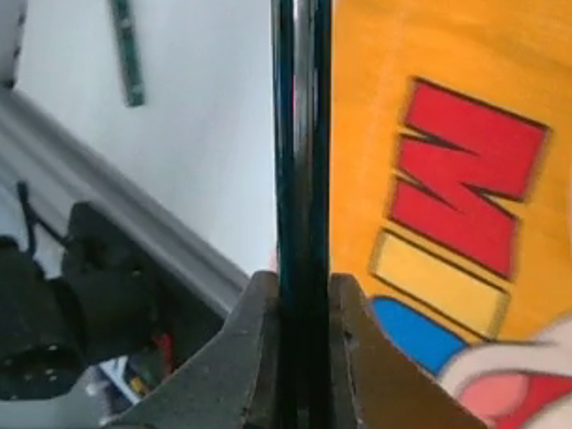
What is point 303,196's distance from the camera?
11.7 centimetres

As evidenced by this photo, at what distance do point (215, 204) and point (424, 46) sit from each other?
0.601 ft

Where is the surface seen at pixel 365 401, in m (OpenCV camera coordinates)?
(0.009, 0.022, 0.086)

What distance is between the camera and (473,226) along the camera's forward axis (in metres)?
0.337

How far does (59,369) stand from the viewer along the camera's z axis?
44.0 cm

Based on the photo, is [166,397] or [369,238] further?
[369,238]

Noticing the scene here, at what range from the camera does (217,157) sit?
463 millimetres

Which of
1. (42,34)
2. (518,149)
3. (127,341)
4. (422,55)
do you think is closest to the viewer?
(518,149)

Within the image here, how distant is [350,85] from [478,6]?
81mm

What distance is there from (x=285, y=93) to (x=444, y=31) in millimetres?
242

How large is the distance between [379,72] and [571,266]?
132mm

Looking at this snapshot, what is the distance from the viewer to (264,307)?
12.4 centimetres

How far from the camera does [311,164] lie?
4.55 inches

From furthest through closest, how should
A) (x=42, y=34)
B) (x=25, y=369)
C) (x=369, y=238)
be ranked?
(x=42, y=34), (x=25, y=369), (x=369, y=238)

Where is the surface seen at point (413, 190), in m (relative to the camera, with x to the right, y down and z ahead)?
(0.062, -0.012, 0.358)

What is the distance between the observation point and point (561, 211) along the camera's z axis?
304 mm

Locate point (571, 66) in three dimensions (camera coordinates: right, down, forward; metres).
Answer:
(0.117, -0.061, 0.295)

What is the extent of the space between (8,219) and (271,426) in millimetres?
630

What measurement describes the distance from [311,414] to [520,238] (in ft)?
0.733

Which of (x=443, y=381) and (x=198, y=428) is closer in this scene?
(x=198, y=428)

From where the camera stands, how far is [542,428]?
32.5 cm

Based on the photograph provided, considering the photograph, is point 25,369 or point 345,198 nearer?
point 345,198

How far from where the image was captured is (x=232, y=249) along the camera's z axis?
464 mm
